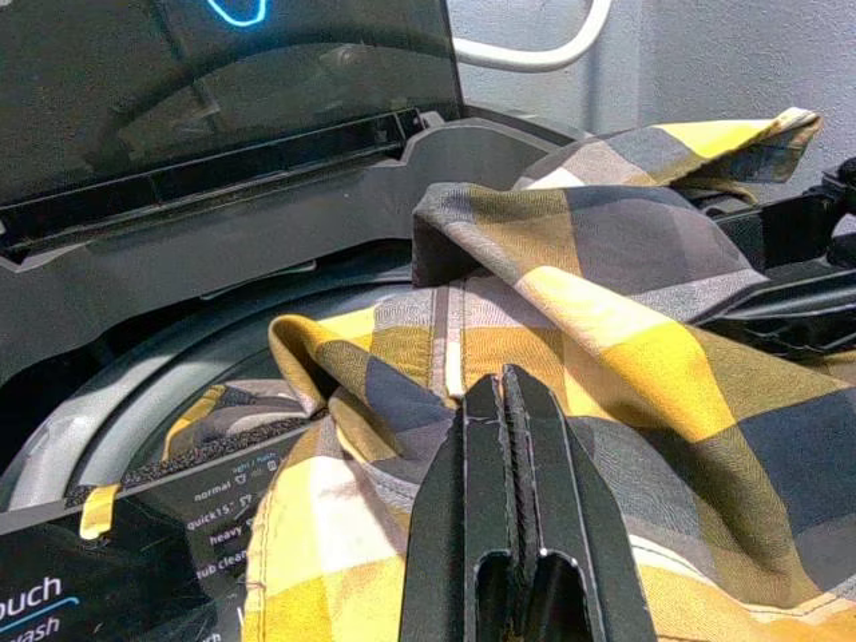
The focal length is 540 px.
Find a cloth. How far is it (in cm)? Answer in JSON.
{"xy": [720, 444], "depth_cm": 10.5}
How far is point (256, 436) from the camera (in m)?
0.162
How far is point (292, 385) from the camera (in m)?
0.134
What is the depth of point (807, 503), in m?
0.104
